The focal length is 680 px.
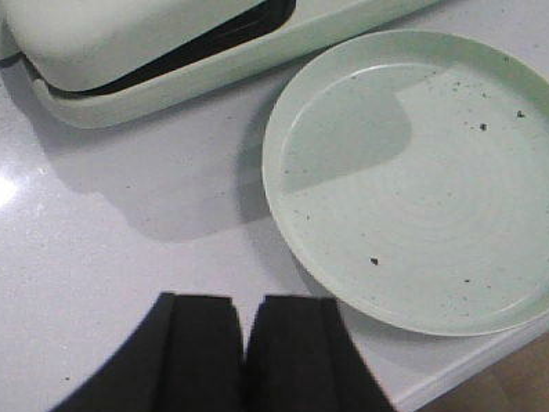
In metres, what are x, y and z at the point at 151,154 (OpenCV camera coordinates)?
(-0.071, -0.030, 0.392)

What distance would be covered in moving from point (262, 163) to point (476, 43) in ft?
0.503

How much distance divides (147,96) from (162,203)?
0.064 m

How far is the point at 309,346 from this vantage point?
99 millimetres

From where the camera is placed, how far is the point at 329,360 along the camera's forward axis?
0.314ft

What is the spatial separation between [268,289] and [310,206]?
52 mm

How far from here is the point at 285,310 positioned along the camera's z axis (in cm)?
10.9

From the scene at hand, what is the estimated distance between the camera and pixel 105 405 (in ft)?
0.260

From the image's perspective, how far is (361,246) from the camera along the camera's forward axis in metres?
0.370

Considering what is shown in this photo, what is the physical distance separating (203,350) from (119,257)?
0.908 feet

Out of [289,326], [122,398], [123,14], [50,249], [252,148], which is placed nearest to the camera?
[122,398]

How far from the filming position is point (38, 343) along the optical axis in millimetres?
342

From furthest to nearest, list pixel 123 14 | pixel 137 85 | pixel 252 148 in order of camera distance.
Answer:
pixel 252 148 → pixel 137 85 → pixel 123 14

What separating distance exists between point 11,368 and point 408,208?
0.735 feet

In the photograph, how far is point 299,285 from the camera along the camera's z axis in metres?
0.366

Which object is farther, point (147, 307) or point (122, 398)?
point (147, 307)

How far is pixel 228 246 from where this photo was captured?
0.371 metres

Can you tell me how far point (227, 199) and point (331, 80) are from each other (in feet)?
0.319

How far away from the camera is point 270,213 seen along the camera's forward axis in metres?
0.381

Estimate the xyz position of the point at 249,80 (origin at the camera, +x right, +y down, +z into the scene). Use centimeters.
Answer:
(-1.5, -7.7, 41.7)

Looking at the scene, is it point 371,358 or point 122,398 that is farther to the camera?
point 371,358

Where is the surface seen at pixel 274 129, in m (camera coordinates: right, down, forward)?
(0.000, -0.043, 0.384)

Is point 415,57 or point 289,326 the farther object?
point 415,57
